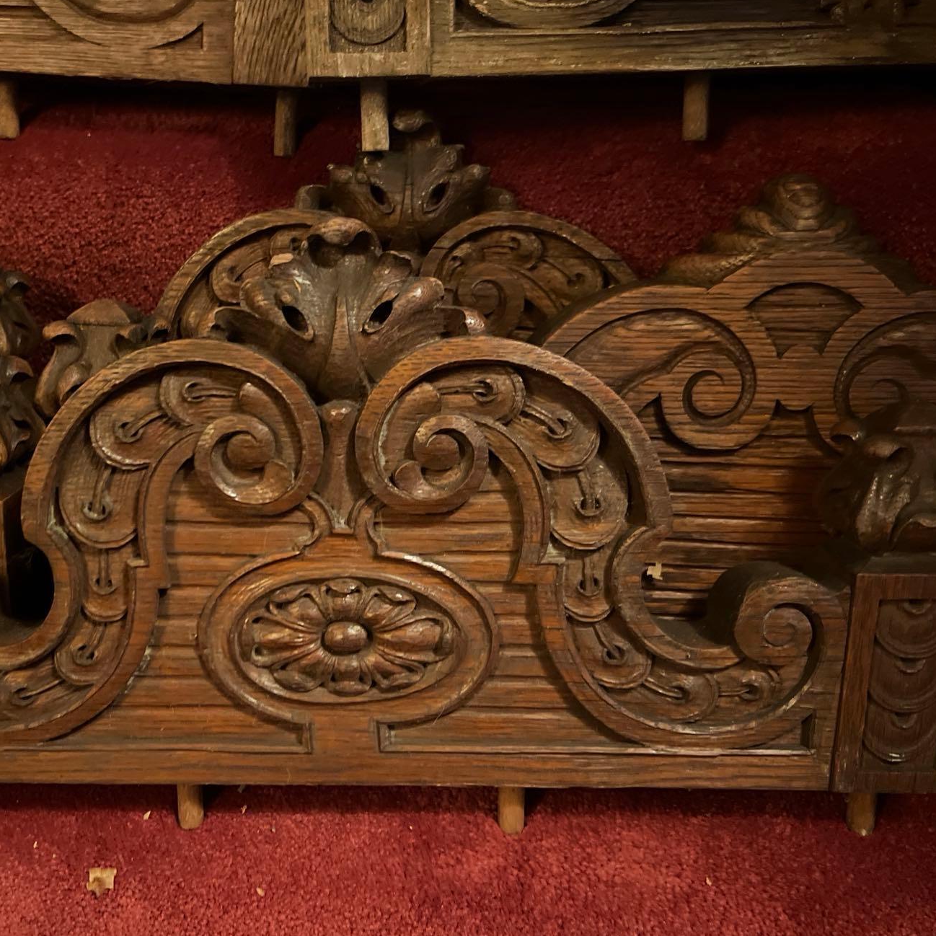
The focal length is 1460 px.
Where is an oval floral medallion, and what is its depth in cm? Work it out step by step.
Position in the image: (346, 636)
Edge pixels: (239, 636), (456, 639)
Apparent size = √((456 - 239)² + (639 - 636)²) = 217 px
Real size ≈ 10.7 cm
Depth = focal length · real size / apparent size = 1460 · 10.7 / 217 = 72.0 cm
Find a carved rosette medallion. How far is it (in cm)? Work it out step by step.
Position in the image: (349, 633)
Edge pixels: (202, 627), (496, 636)
Apparent size = √((496 - 202)² + (636 - 627)²) = 294 px
Real size ≈ 14.6 cm
Depth = focal length · real size / apparent size = 1460 · 14.6 / 294 = 72.5 cm
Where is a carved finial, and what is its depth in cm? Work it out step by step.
Position in the image: (342, 310)
Edge pixels: (215, 313), (474, 313)
Apparent size = 474 - 215 = 259 px
Real size ≈ 12.6 cm
Depth = focal length · real size / apparent size = 1460 · 12.6 / 259 = 71.0 cm
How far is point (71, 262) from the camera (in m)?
0.901
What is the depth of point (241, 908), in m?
0.751
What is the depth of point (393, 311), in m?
0.700
